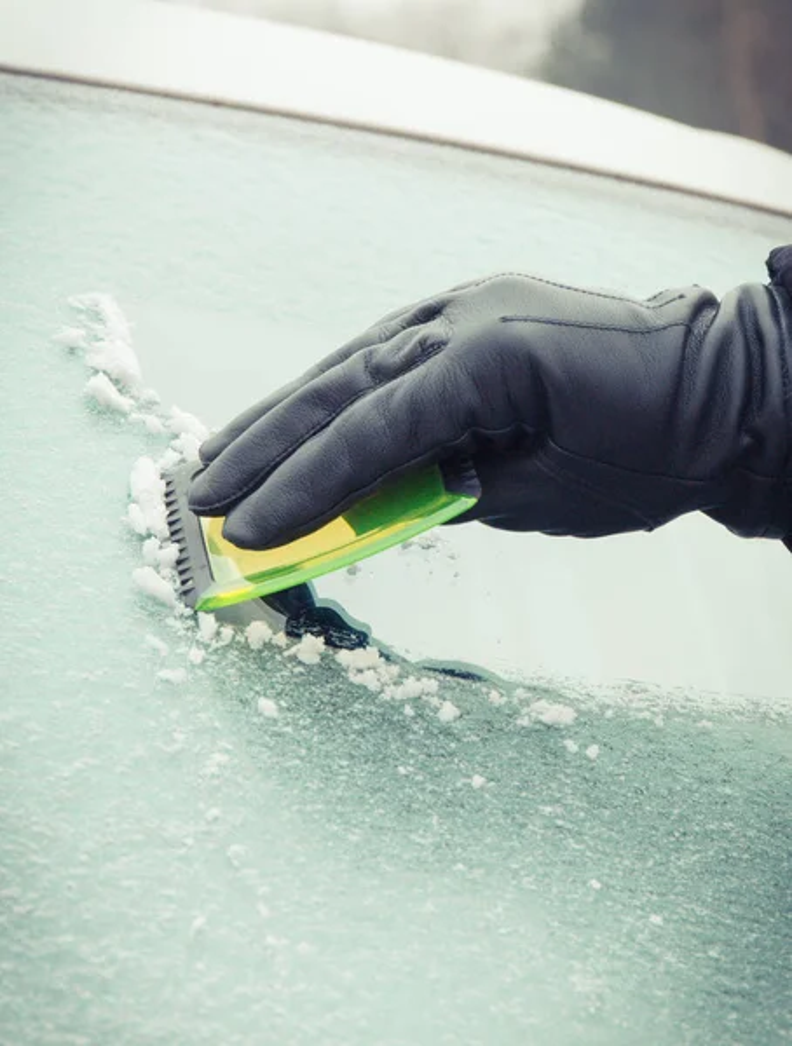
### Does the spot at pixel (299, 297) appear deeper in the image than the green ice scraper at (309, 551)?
Yes

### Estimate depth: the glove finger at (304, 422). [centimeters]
About 58.0 centimeters

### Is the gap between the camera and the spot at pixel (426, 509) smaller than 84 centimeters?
Yes

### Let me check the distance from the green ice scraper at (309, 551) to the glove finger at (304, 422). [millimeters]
About 44 millimeters

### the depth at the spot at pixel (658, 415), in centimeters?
About 57.4 centimeters

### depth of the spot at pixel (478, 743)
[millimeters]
About 576 millimeters

